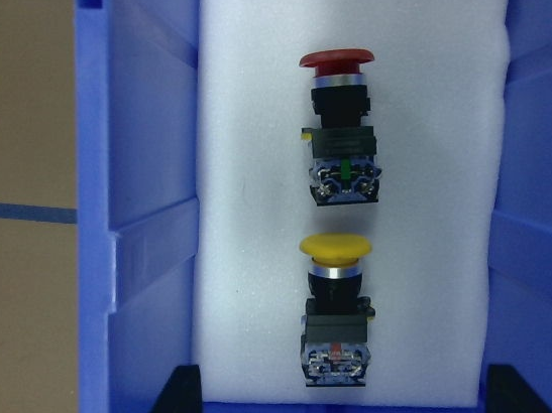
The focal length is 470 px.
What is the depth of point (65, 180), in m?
0.30
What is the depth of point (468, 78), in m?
0.26
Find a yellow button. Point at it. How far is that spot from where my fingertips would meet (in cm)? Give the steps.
Where the fingertips would meet: at (347, 373), depth ≈ 16.0 cm
Yellow button: at (330, 249), depth ≈ 24.2 cm
Ahead = object depth - fingertip depth = 24.2 - 16.0 = 8.2 cm
Right of the fingertips ≈ -0.3 cm
Down from the fingertips ≈ -3.5 cm
Straight-line distance = sqrt(ahead^2 + right^2 + down^2) = sqrt(8.2^2 + (-0.3)^2 + (-3.5)^2) = 8.9 cm
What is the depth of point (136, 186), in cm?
18.8
